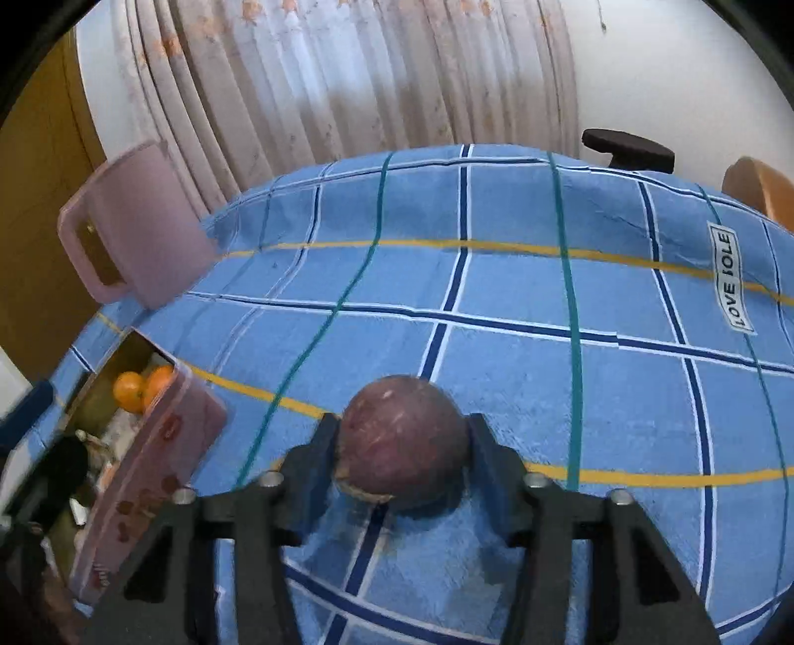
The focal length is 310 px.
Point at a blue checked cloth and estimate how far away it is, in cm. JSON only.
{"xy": [461, 298], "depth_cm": 18.9}
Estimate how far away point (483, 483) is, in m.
0.086
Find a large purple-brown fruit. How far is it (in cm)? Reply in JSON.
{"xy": [403, 437], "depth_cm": 9.1}
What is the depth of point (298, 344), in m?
0.194
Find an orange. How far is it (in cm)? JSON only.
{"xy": [158, 379], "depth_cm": 14.4}
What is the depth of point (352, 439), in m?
0.097
